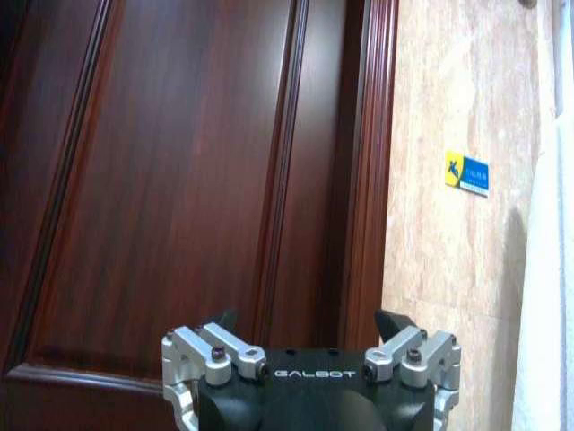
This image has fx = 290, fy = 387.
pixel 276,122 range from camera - 687 millimeters.
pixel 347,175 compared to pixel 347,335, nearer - Pixel 347,335.
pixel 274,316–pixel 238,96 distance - 385 millimeters.
